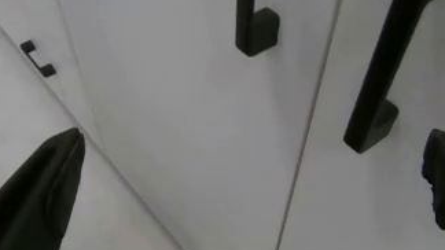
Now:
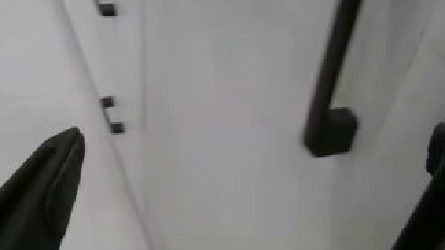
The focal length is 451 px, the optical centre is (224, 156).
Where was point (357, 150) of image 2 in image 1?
[283, 42]
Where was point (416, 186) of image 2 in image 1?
[334, 59]
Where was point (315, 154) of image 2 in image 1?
[247, 55]
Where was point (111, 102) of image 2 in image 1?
[33, 45]
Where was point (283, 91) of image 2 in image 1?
[208, 2]
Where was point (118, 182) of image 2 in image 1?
[65, 122]
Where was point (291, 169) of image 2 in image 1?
[232, 69]
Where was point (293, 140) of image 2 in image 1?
[227, 44]
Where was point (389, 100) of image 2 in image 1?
out of view
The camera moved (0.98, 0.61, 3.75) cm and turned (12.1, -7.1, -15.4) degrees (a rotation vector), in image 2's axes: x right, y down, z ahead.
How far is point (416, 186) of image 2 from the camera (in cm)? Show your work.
In image 1: (334, 59)
Lens distortion: small
Corrected for the turn = (334, 59) rotated by (-12.1, 7.1, 15.4) degrees = (402, 194)
Shift in x = 402 - 416 = -14 px
Pixels from centre = 402 - 224 = 178 px
Depth = (focal length * move right - pixels from centre * move ahead) / shift = (451 * 0.98 - 178 * 3.75) / (-14) = (441.98 - 667.5) / (-14) = -225.52 / (-14) = 16.1 cm
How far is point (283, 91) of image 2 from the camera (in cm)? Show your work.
In image 1: (208, 2)
Lens distortion: small
Corrected for the turn = (208, 2) rotated by (-12.1, 7.1, 15.4) degrees = (290, 109)
Shift in y = 109 - 91 = 18 px
Pixels from centre = 109 - 156 = -47 px
Depth = (focal length * move down - pixels from centre * move ahead) / shift = (451 * 0.61 - (-47) * 3.75) / 18 = (275.11 - (-176.25)) / 18 = 451.36 / 18 = 25.1 cm
